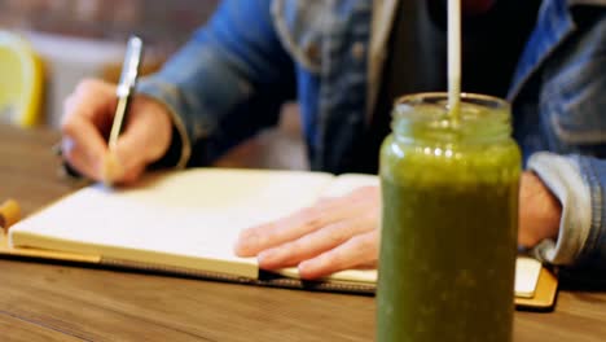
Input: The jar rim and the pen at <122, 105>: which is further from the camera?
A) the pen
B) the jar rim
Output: A) the pen
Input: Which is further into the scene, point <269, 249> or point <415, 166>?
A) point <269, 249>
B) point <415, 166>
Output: A) point <269, 249>
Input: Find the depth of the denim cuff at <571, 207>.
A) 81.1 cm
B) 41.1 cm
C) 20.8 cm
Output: A) 81.1 cm
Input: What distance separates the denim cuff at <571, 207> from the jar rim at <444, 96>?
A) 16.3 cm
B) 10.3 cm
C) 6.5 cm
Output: A) 16.3 cm
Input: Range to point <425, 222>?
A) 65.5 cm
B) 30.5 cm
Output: A) 65.5 cm
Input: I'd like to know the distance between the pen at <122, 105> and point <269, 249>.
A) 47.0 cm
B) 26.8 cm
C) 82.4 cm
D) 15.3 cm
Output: B) 26.8 cm
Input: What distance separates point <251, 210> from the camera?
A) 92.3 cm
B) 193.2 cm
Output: A) 92.3 cm
